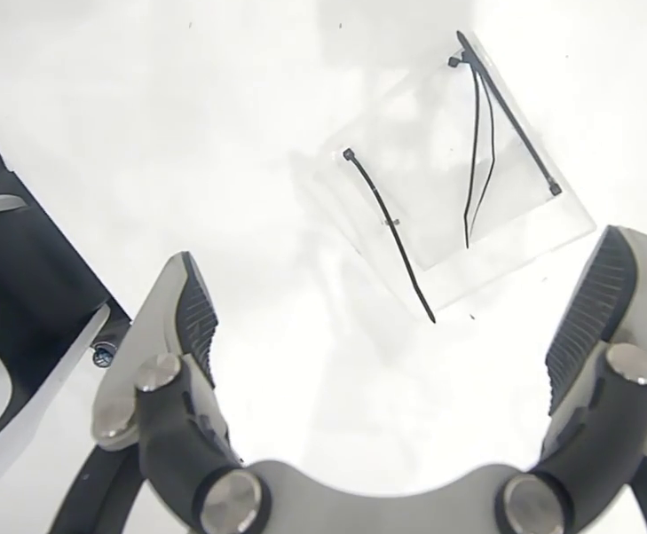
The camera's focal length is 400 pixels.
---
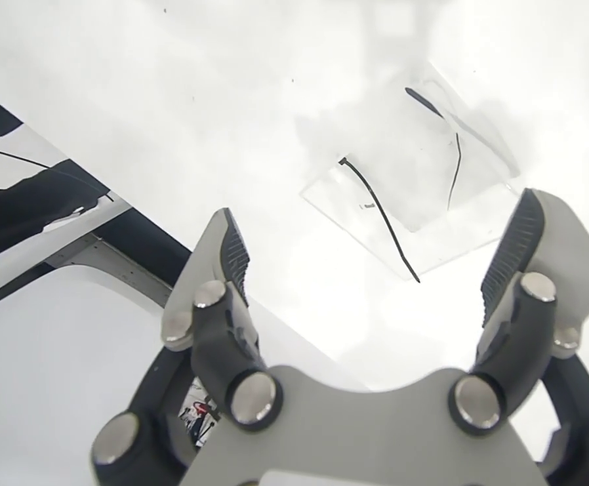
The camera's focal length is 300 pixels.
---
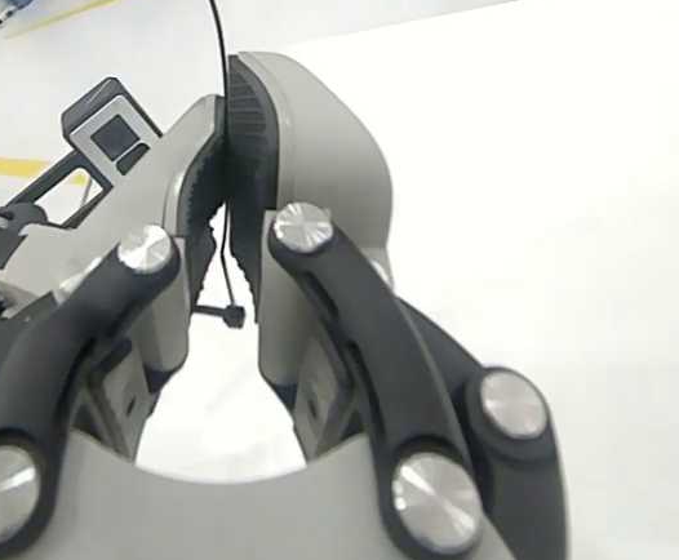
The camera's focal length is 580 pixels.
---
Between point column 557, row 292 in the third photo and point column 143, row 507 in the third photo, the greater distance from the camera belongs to point column 557, row 292 in the third photo.
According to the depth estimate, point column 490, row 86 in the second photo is 0.118 m from the camera.
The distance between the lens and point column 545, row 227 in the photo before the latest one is 0.066 m.
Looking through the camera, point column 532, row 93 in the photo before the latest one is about 0.111 m away.
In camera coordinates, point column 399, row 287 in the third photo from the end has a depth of 0.231 m.
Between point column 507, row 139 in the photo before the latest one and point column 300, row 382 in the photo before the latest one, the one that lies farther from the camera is point column 507, row 139 in the photo before the latest one.
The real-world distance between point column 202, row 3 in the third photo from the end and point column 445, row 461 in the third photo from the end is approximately 0.321 m.
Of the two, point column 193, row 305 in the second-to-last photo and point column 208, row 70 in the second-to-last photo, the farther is point column 208, row 70 in the second-to-last photo.
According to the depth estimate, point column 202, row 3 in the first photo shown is 0.186 m from the camera.
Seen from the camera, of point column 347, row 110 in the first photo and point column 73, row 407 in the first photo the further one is point column 73, row 407 in the first photo.
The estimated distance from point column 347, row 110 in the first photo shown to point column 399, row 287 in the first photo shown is 0.104 m.
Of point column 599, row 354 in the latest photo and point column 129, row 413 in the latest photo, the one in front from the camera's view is point column 129, row 413 in the latest photo.
